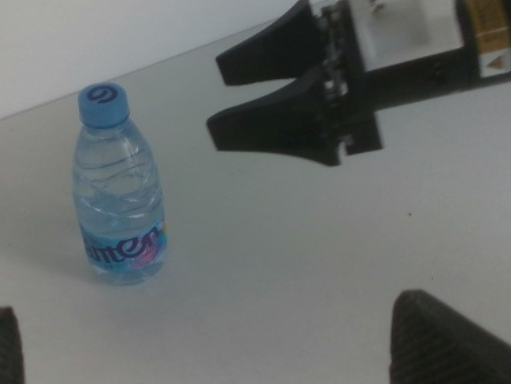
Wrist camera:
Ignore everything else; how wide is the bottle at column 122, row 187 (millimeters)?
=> Roughly 61 mm.
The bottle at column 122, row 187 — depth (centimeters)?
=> Roughly 41.3 cm.
